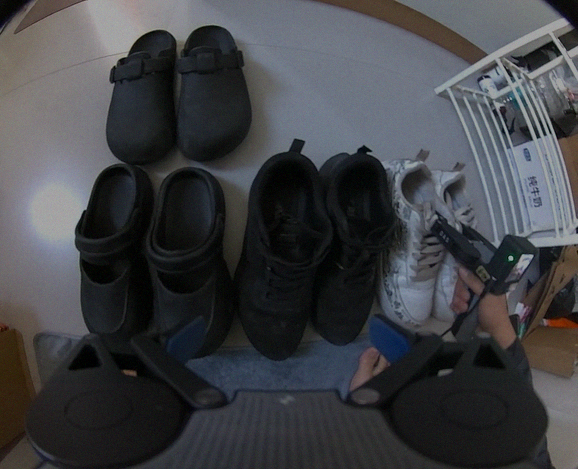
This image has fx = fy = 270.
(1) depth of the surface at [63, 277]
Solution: Maybe 325 millimeters.
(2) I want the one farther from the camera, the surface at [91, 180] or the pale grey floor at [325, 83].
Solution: I'd go with the pale grey floor at [325, 83].
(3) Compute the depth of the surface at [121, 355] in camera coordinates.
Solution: Roughly 78 millimeters from the viewpoint.
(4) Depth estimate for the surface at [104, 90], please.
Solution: Somewhere near 337 millimeters.
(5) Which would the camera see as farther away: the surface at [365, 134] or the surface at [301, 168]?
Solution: Farther: the surface at [365, 134]
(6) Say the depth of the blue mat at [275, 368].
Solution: 399 millimeters from the camera.
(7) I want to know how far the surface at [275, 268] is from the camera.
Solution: I'd say 308 millimeters.
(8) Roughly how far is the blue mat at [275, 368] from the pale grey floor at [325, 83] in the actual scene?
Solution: The distance is about 518 millimeters.
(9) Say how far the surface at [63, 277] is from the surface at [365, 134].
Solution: The distance is about 590 millimeters.
